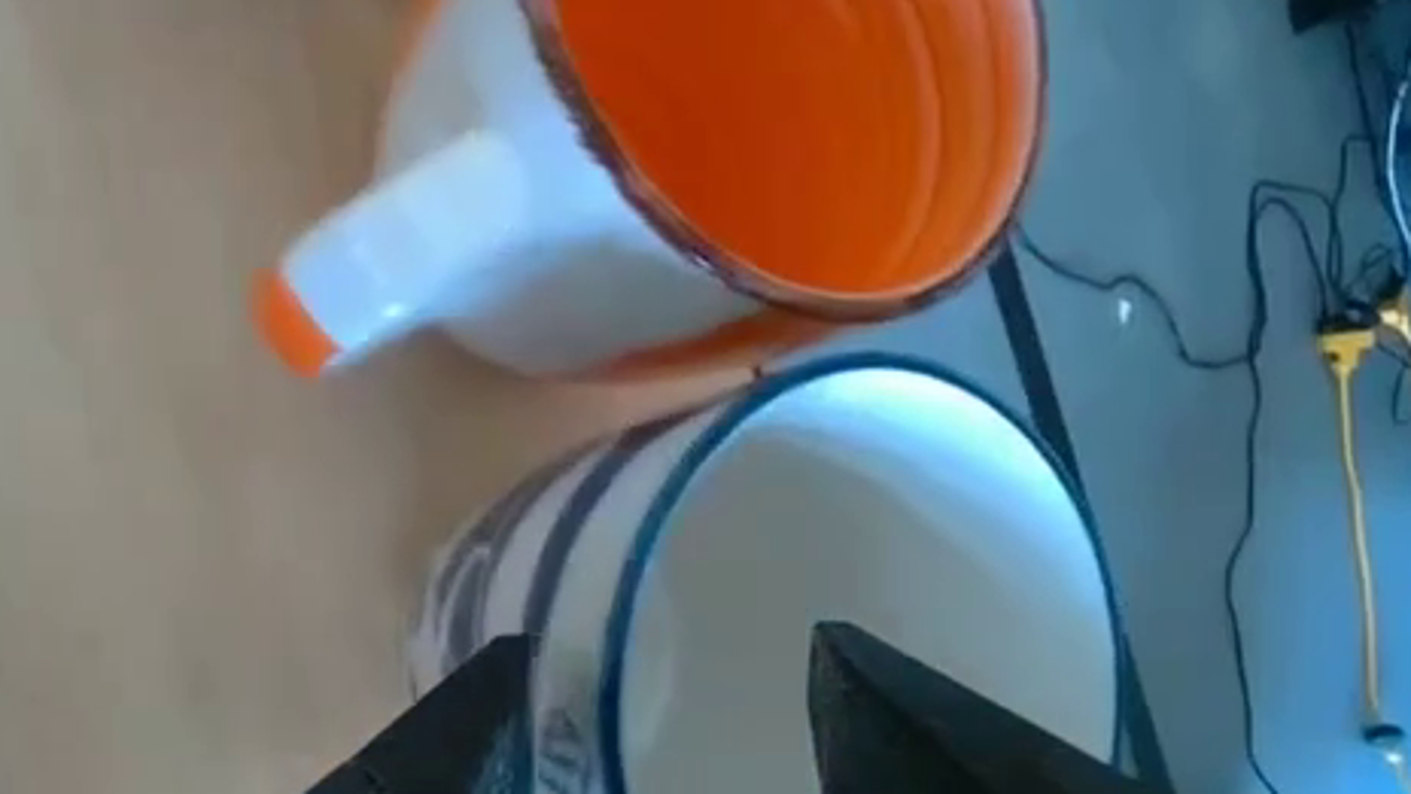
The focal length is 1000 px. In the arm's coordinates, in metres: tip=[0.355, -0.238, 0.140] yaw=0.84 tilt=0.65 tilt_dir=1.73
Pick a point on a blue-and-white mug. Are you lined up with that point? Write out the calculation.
Blue-and-white mug: at (849, 497)
Spot straight below the gripper: (394, 678)
Offset right in the picture ≈ 0.041 m
Offset up in the picture ≈ 0.027 m
Picture right, in the arm's axes = (cos(yaw), sin(yaw)) = (cos(0.84), sin(0.84)) = (0.667, 0.745)
Picture up, in the arm's axes = (-sin(yaw), cos(yaw)) = (-0.745, 0.667)
Move = offset right × picture right + offset up × picture up = 0.041 × (0.667, 0.745) + 0.027 × (-0.745, 0.667) = (0.007, 0.049) m
Goal = tip + move = (0.355, -0.238) + (0.007, 0.049) = (0.362, -0.189) m
Length of the move = √(0.007² + 0.049²) = 0.049 m
Lined up (within 0.02 m)? 0.049 ≥ 0.02, so no
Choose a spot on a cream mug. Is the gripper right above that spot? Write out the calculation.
Cream mug: at (579, 138)
Spot straight below the gripper: (394, 678)
Offset right in the picture ≈ -0.008 m (as if seen from straight overhead; perspective puts the point's pixel right of the landing spot)
Offset up in the picture ≈ 0.066 m
Picture right, in the arm's axes = (cos(yaw), sin(yaw)) = (cos(0.84), sin(0.84)) = (0.667, 0.745)
Picture up, in the arm's axes = (-sin(yaw), cos(yaw)) = (-0.745, 0.667)
Move = offset right × picture right + offset up × picture up = -0.008 × (0.667, 0.745) + 0.066 × (-0.745, 0.667) = (-0.055, 0.038) m
Goal = tip + move = (0.355, -0.238) + (-0.055, 0.038) = (0.300, -0.200) m
Length of the move = √((-0.055)² + 0.038²) = 0.067 m
Lined up (within 0.02 m)? 0.067 ≥ 0.02, so no
